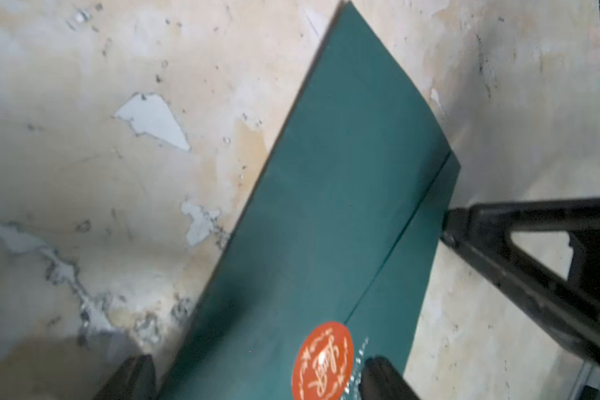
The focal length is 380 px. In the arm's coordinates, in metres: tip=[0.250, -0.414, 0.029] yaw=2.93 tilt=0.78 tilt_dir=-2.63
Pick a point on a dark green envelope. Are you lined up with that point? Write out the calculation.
Dark green envelope: at (331, 250)
Spot straight below the gripper: (230, 351)
Error right in the image ≈ 0.041 m
Error up in the image ≈ 0.021 m
Image right, in the arm's axes = (cos(yaw), sin(yaw)) = (cos(2.93), sin(2.93)) = (-0.978, 0.210)
Image up, in the arm's axes = (-sin(yaw), cos(yaw)) = (-0.210, -0.978)
Move = error right × image right + error up × image up = 0.041 × (-0.978, 0.210) + 0.021 × (-0.210, -0.978) = (-0.045, -0.012) m
New position = tip + move = (0.250, -0.414) + (-0.045, -0.012) = (0.205, -0.426) m
Distance to move = √((-0.045)² + (-0.012)²) = 0.047 m
Lined up (within 0.02 m)? 0.047 ≥ 0.02, so no
